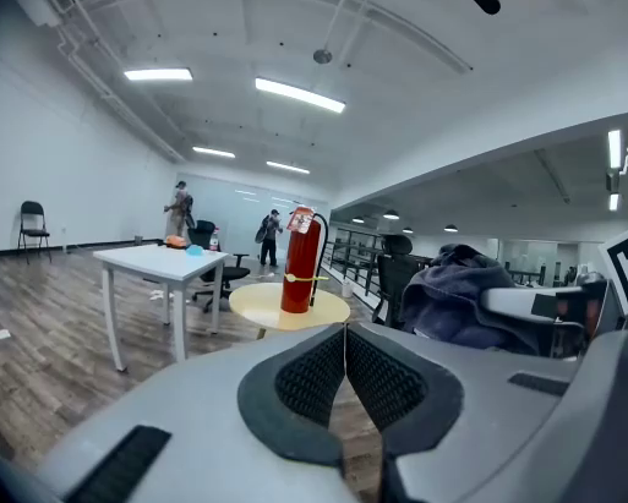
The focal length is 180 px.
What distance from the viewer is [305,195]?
5847 mm

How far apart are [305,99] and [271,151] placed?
374.5cm

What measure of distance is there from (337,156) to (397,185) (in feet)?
10.20

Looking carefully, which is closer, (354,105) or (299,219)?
(299,219)

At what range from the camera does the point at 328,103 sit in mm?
2040

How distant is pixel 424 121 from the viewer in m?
2.16

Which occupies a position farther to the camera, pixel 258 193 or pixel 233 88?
pixel 258 193

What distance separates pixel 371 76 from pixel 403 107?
880 mm

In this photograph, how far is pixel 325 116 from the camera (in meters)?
3.52

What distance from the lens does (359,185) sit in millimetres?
4449

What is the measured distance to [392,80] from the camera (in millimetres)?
2015

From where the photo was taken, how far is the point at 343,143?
4.49 metres

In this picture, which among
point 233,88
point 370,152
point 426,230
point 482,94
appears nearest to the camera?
point 482,94

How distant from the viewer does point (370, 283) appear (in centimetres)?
340.6

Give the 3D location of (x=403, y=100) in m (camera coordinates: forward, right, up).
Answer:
(2.383, 1.502, 2.665)

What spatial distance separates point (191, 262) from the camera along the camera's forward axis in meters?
1.15

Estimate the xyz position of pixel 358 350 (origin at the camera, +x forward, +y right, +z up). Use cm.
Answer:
(9.9, 2.4, -5.8)

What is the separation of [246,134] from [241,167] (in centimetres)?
108.7

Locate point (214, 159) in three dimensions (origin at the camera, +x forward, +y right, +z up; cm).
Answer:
(536.5, -332.6, 289.9)

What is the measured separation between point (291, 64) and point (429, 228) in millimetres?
5432

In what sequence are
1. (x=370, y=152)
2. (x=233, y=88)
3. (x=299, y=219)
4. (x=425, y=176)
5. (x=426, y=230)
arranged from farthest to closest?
(x=426, y=230), (x=370, y=152), (x=233, y=88), (x=425, y=176), (x=299, y=219)

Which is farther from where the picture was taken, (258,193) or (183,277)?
(258,193)

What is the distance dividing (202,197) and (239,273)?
450.4 cm
